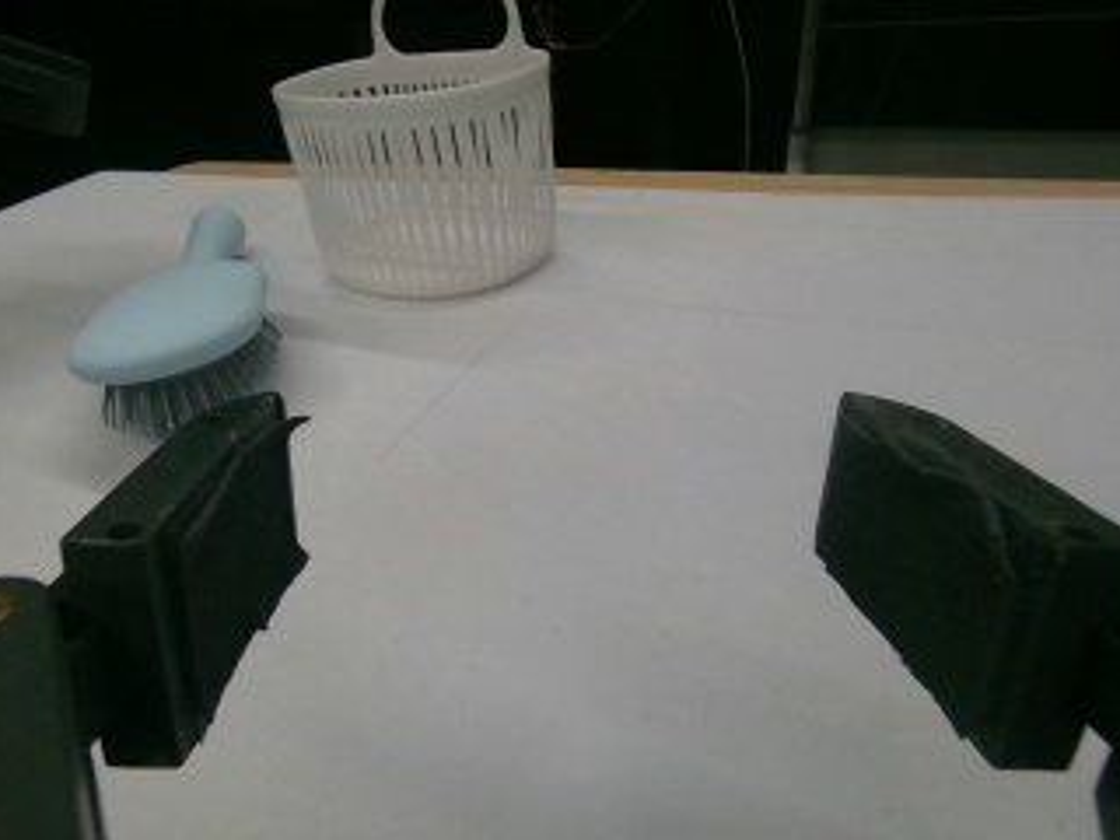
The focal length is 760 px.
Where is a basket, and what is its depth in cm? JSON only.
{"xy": [418, 131], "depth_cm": 31.1}
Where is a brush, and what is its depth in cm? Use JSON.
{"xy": [173, 344], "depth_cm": 25.7}
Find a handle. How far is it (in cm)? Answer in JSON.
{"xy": [516, 43], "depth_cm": 35.0}
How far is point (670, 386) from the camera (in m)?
0.275
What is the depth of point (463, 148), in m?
0.318
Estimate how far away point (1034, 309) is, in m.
0.288
